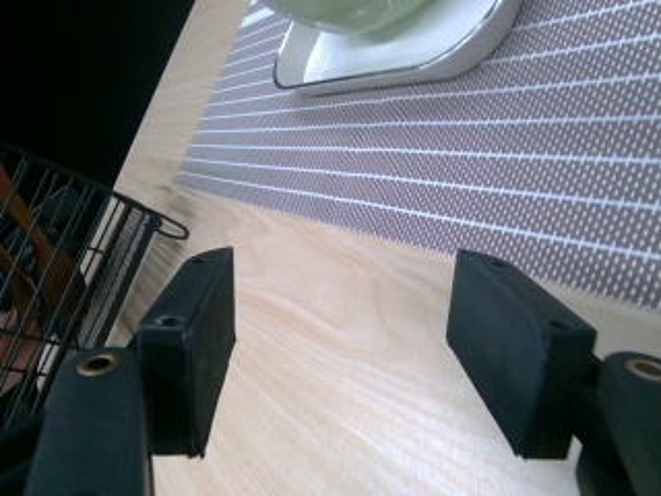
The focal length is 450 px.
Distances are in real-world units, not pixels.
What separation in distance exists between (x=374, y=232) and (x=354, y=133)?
60 millimetres

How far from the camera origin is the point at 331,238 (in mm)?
208

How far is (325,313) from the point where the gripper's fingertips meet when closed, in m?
0.09

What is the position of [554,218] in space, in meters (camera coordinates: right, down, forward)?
(0.066, -0.009, 0.137)

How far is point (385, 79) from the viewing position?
0.638 ft

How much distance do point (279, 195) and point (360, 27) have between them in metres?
0.09

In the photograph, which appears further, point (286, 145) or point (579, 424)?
point (286, 145)

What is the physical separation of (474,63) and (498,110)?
24 mm

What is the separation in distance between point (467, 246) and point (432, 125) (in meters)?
0.06

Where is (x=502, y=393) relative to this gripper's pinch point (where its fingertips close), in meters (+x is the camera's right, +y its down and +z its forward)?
(0.030, 0.020, -0.029)

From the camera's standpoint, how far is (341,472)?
16.0 cm

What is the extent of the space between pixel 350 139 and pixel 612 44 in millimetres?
111

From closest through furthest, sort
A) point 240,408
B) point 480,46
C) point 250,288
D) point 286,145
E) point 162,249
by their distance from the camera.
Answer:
1. point 480,46
2. point 240,408
3. point 250,288
4. point 286,145
5. point 162,249

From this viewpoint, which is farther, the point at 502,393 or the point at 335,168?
the point at 335,168

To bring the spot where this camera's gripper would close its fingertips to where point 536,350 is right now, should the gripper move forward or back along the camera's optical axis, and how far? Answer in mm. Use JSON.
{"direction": "back", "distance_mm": 40}

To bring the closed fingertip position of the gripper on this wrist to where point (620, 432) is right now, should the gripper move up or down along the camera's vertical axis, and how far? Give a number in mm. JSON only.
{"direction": "down", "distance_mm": 17}

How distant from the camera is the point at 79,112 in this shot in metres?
1.01

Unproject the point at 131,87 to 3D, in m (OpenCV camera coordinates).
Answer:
(-0.492, -0.395, 1.071)

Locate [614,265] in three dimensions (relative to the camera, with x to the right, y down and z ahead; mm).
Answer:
(74, 5, 122)

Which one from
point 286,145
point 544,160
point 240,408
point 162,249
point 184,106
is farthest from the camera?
point 184,106

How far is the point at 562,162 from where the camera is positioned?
0.14m

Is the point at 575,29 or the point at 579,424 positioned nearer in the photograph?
the point at 579,424

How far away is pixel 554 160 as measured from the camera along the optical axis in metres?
0.14

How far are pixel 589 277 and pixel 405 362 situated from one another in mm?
62

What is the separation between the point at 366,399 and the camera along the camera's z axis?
0.536 ft

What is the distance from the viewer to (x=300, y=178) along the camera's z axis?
0.794 ft

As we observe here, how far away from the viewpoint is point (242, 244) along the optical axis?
0.26 m
